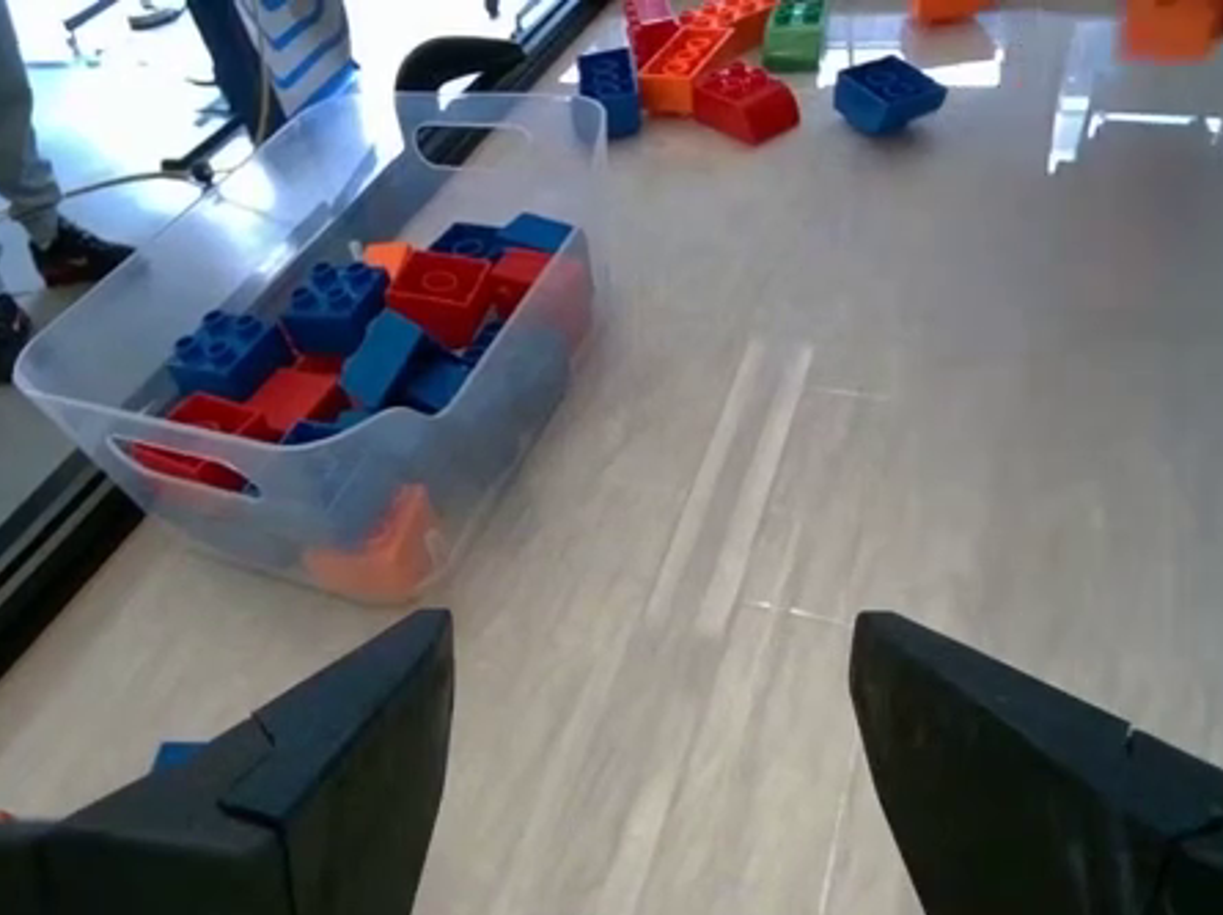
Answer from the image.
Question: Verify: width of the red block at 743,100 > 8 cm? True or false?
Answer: false

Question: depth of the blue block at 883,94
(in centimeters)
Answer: The blue block at 883,94 sits about 42.2 cm away.

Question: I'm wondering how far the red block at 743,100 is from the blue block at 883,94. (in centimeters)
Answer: Estimated: 6.7 cm.

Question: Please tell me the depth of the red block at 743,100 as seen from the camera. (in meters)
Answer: Roughly 0.448 m from the viewpoint.

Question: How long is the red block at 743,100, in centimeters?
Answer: Maybe 5.7 cm.

